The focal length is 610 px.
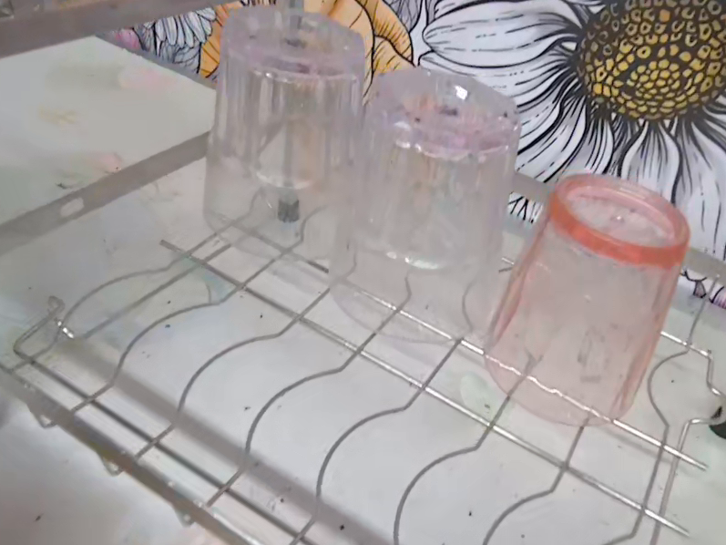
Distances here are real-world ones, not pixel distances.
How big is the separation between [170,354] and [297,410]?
0.248 ft

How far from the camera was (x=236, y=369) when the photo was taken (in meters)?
0.329

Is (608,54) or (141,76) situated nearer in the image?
(608,54)

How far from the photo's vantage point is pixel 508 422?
318 mm

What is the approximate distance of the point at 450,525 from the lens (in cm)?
26.8

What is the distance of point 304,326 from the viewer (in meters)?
0.360

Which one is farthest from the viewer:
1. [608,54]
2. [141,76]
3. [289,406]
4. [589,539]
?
[141,76]

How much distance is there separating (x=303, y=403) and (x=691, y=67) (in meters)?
0.322

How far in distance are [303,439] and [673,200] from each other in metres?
0.322

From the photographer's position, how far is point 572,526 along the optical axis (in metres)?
0.273

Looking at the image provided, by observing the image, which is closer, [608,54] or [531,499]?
[531,499]

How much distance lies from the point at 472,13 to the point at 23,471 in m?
0.398

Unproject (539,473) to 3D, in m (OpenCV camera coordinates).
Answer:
(0.090, 0.096, 0.294)

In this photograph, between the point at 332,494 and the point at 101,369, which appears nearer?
the point at 332,494

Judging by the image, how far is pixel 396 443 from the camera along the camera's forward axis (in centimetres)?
30.1

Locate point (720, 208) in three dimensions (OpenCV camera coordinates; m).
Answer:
(0.258, -0.041, 0.424)

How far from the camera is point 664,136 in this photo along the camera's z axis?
1.401 feet

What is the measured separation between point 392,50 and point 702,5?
9.18 inches

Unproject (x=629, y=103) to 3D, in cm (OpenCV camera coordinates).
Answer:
(19.0, -10.9, 43.1)

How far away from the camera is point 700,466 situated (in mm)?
307

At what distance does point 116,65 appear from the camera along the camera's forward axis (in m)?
0.603

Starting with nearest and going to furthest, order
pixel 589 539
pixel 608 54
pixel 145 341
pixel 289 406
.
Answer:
1. pixel 589 539
2. pixel 289 406
3. pixel 145 341
4. pixel 608 54

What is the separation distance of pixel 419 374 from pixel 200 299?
5.29 inches
